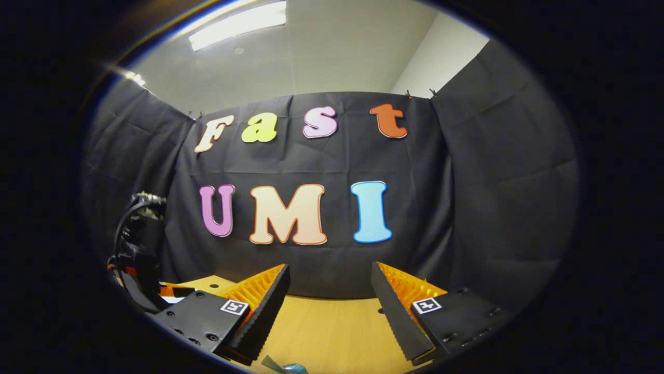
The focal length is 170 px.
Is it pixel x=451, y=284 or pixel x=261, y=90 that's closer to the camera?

pixel x=451, y=284

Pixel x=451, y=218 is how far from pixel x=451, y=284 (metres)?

0.435

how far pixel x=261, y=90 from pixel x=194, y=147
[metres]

1.852

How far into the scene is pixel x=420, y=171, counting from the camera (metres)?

0.739

